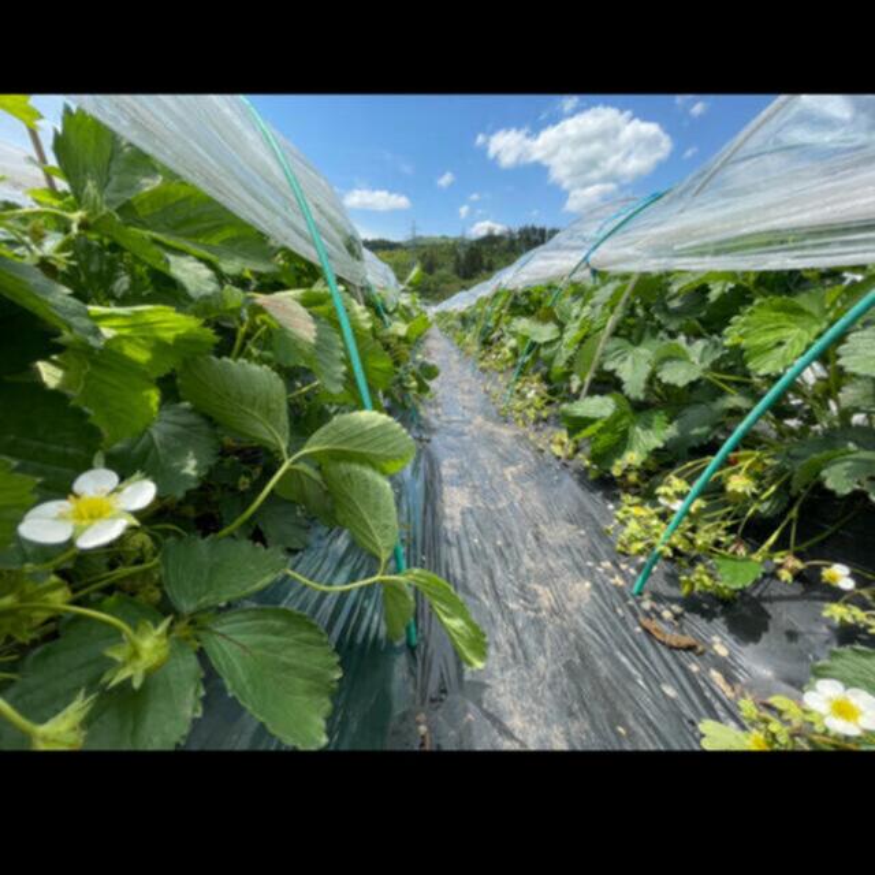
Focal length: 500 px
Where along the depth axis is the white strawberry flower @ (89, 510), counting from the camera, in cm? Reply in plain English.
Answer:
Relative to the camera, the white strawberry flower @ (89, 510) sits at a depth of 10.6 cm.
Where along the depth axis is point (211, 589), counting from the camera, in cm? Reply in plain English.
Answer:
Relative to the camera, point (211, 589) sits at a depth of 12.4 cm.
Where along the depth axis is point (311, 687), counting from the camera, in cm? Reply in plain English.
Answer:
Relative to the camera, point (311, 687) sits at a depth of 12.2 cm.
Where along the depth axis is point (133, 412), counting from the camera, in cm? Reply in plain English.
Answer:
Relative to the camera, point (133, 412) sits at a depth of 13.4 cm.
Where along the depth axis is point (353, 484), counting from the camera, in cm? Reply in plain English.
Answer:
Relative to the camera, point (353, 484) sits at a depth of 15.7 cm.
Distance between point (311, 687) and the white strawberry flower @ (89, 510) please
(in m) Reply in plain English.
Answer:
A straight line from point (311, 687) to the white strawberry flower @ (89, 510) would be 0.065 m long.
